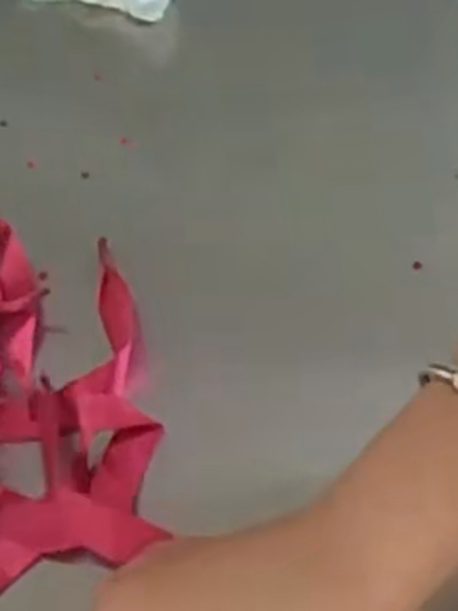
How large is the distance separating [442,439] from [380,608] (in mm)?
50

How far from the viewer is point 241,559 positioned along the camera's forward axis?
11.65 inches

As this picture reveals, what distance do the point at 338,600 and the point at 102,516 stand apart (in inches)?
6.98

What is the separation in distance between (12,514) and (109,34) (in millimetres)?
345

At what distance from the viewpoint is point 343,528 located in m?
0.289

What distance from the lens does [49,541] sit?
44.6 centimetres

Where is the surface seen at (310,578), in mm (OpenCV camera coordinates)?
(23, 75, 285)

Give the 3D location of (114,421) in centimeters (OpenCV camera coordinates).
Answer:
(-5.2, 5.2, 46.4)

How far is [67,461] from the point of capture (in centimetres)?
48.7

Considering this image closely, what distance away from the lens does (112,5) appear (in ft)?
2.082

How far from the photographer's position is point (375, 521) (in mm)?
287

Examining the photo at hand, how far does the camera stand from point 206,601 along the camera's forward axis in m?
0.291

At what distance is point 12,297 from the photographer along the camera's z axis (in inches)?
20.66

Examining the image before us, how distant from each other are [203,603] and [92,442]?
18.0 cm

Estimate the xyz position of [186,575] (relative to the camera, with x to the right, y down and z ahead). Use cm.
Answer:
(-1.2, 7.7, 29.7)

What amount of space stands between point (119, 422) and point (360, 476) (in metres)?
0.188

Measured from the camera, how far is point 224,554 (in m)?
0.298
